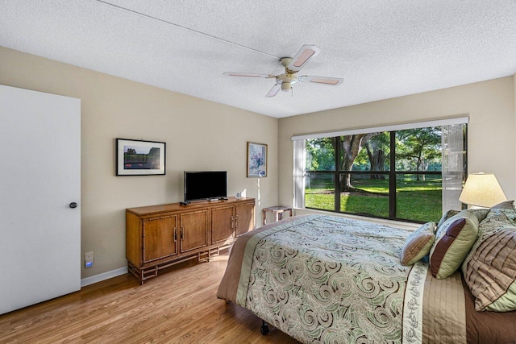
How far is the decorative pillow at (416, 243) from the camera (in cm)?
166.2
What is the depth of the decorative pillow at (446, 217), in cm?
214.0
